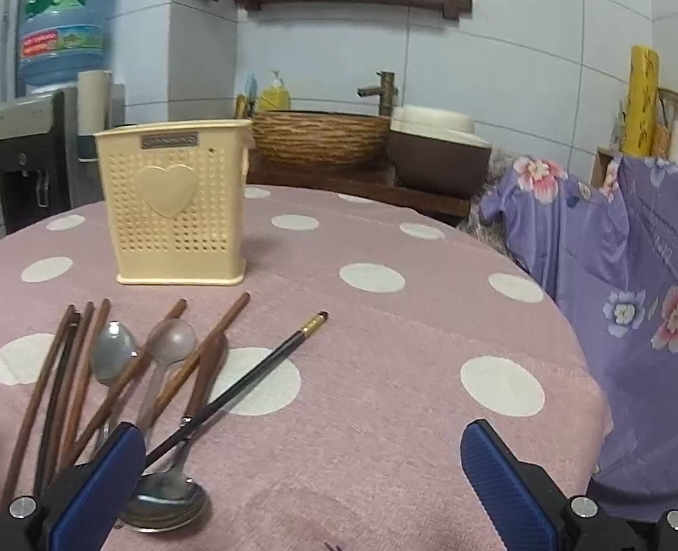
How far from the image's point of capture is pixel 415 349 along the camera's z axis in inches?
12.02

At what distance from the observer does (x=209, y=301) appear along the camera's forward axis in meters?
0.343

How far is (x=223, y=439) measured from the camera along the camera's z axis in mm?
203

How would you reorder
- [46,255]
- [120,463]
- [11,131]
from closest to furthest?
[120,463] → [46,255] → [11,131]

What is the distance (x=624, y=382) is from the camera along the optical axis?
0.647 metres

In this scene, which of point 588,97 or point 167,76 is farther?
point 588,97

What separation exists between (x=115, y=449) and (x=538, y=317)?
0.398 metres

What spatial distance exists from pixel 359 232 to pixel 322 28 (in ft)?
3.188

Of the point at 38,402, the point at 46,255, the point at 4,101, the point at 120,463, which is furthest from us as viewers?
the point at 4,101

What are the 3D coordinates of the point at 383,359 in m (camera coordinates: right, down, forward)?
(0.034, 0.062, 0.289)

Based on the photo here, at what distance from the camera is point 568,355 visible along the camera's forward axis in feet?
1.027

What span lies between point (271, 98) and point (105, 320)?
3.590 feet

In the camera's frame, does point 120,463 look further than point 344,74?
No

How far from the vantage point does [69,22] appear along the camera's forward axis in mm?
672

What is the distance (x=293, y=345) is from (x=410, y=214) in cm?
43.4

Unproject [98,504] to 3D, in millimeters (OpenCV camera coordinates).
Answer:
(-54, 51, 65)

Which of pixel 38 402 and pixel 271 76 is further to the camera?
pixel 271 76

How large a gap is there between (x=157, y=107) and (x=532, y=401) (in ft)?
3.588

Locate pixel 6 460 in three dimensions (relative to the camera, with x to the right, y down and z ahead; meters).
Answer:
(-0.194, 0.105, 0.149)

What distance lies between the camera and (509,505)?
75mm

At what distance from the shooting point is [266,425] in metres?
0.217

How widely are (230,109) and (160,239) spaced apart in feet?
3.609

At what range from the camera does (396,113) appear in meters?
0.816
